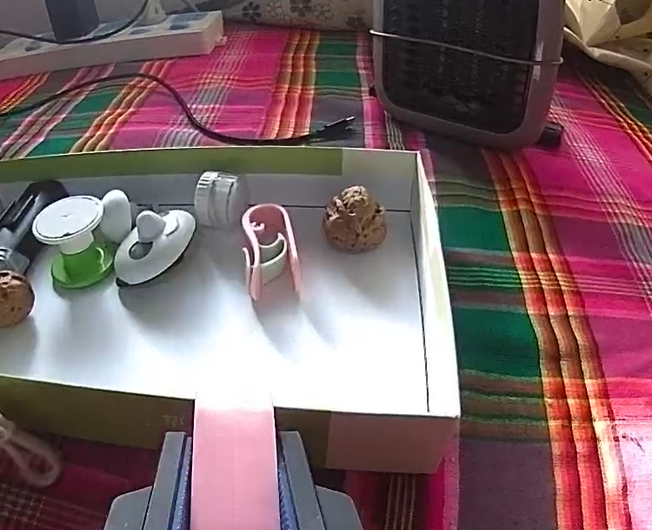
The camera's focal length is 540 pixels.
1. Can you tell how far the surface at (x=402, y=100) is from the camera?
[1] 7.9 inches [2] 12.9 inches
[2]
2. does the surface at (x=319, y=69) exceed 40 inches in distance from the camera
[1] Yes [2] No
[2]
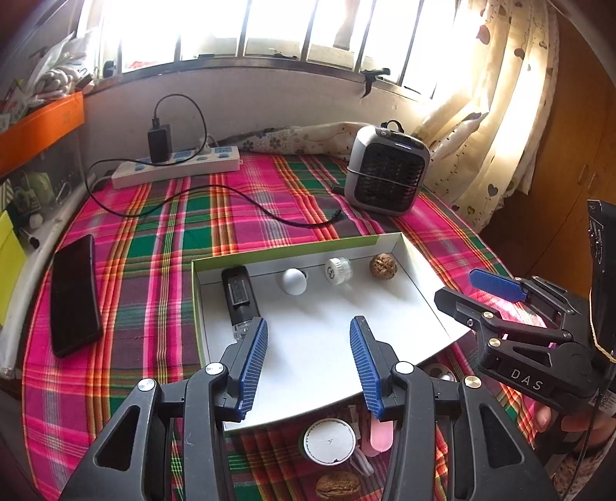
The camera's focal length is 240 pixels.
3. Can you tell how far the surface at (x=291, y=202) is from the camera?
[1] 13.7 inches [2] 54.2 inches [3] 27.2 inches
[1]
4. does the surface at (x=149, y=108) exceed 31 inches in distance from the camera
[1] Yes [2] No
[2]
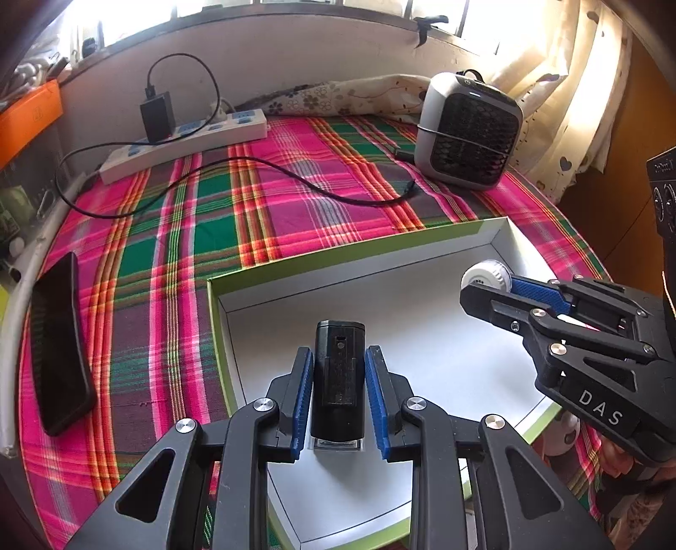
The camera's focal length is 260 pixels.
5. Can you tell how far the surface at (x=271, y=444) is from the camera?
[1] 1.2 inches [2] 0.6 inches [3] 2.6 inches
[3]
6. does the surface at (x=206, y=149) exceed 6 inches in distance from the camera
[1] No [2] Yes
[2]
